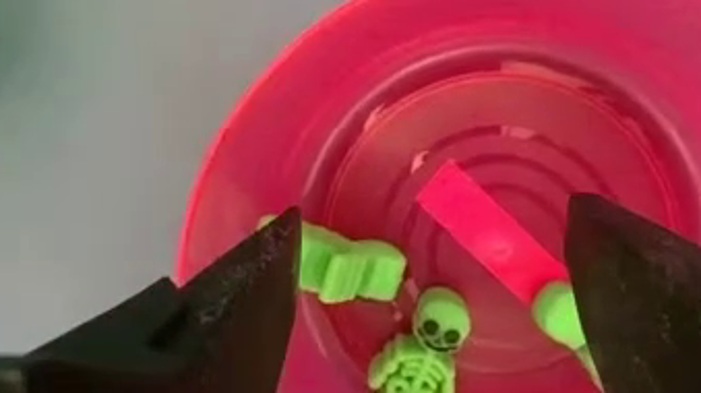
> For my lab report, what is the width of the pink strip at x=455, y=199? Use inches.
About 0.5 inches.
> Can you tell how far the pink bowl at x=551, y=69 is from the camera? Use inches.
About 5.6 inches.
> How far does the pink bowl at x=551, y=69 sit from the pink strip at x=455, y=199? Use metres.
About 0.035 metres.
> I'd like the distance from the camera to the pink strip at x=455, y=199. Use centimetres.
About 14.9 centimetres.
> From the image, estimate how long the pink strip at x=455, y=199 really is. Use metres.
About 0.034 metres.
